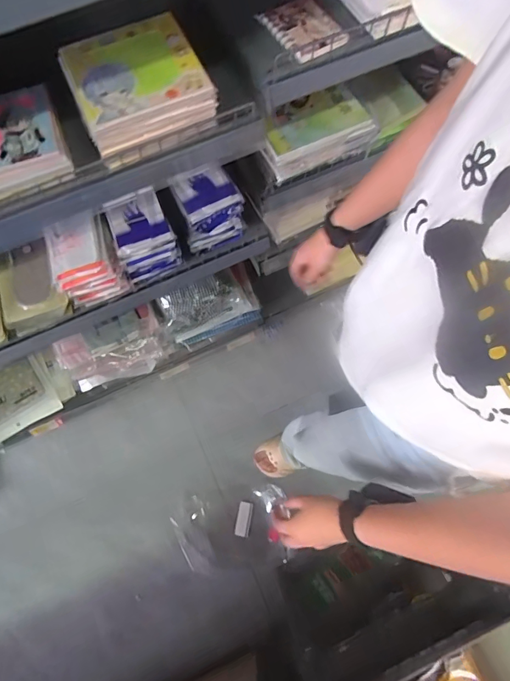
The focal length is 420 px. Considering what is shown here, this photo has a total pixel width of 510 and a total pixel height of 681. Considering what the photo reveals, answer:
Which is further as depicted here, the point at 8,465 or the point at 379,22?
the point at 8,465

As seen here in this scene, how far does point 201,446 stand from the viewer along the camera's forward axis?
134.5cm

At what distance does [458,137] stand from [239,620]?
1.249 metres

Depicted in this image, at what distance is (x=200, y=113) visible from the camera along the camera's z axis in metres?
0.576

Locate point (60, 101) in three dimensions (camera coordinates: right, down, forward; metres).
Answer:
(-0.291, -0.353, 0.608)

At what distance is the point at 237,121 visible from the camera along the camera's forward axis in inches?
24.68

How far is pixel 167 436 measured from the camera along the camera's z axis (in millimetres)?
1336

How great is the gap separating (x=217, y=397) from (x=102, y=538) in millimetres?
555

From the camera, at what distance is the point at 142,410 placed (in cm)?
133.5

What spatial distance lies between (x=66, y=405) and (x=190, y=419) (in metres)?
0.391

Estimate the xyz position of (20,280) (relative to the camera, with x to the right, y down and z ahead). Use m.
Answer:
(-0.431, -0.110, 0.743)

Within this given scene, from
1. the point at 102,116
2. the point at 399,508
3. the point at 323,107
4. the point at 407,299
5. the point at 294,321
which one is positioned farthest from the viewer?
the point at 294,321

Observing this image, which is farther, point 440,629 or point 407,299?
point 440,629

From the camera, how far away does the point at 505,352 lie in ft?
0.734

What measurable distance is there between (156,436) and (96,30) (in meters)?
1.061

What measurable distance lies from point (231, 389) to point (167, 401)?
0.714ft

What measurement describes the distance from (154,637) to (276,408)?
0.737 metres

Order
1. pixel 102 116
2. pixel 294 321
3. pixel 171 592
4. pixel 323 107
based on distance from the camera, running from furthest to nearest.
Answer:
pixel 294 321, pixel 171 592, pixel 323 107, pixel 102 116

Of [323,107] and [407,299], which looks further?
[323,107]

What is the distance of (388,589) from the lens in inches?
31.90

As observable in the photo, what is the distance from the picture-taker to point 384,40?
615 mm

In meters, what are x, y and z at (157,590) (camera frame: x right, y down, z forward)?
(-0.288, 0.727, 1.192)

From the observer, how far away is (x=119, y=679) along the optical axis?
1079 mm
